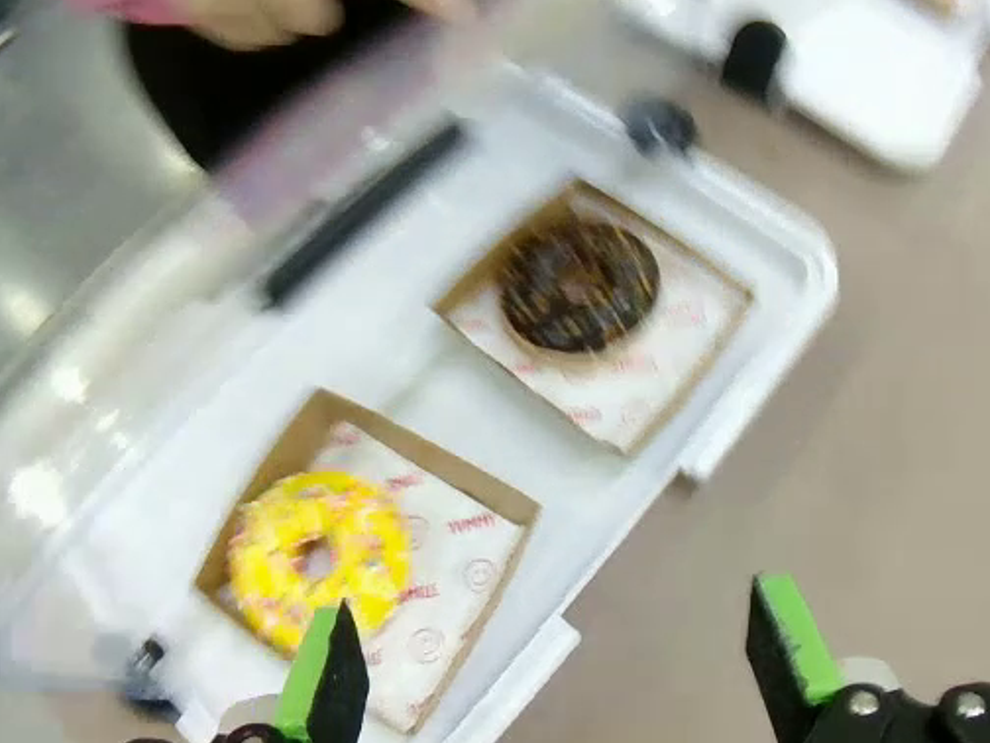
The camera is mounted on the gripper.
If the chocolate donut near 580,284 were picked up and set down at the yellow donut near 334,510, it would have traveled across the image to the left.
To place the cardboard box near 323,411 at the chocolate donut near 580,284, the robot would have to move it horizontally to the right in the image.
